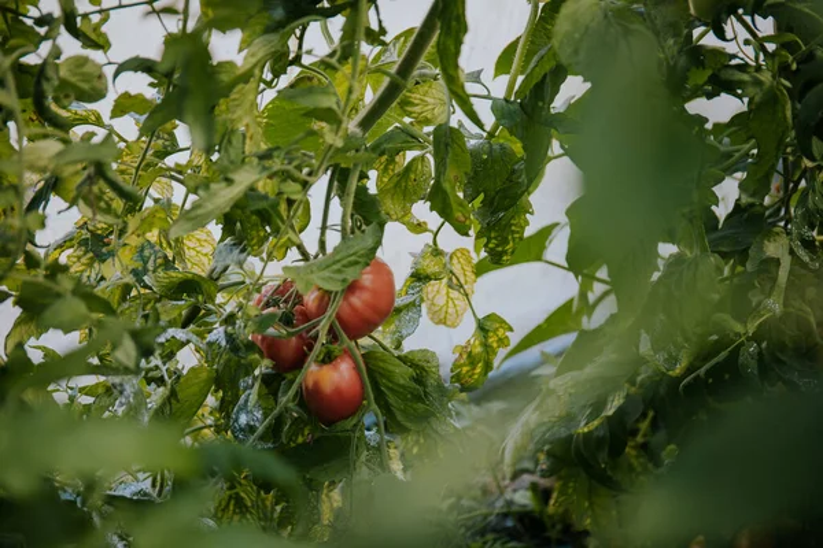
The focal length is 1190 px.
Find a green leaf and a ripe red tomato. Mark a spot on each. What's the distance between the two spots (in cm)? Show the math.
Green leaf: pixel (767, 137), depth ≈ 88.3 cm
Ripe red tomato: pixel (358, 300), depth ≈ 96.1 cm
Offset across the image ≈ 33.1 cm
Depth offset = 96.1 − 88.3 = 7.8 cm
Distance = √(offset across the image² + depth offset²) = √(33.1² + 7.8²) = 34.0 cm
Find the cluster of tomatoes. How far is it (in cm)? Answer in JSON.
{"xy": [353, 321], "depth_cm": 96.8}
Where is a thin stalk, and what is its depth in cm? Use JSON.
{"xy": [303, 370], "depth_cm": 90.8}
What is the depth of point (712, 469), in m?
0.972
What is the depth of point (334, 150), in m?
0.768
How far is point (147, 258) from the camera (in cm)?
97.8
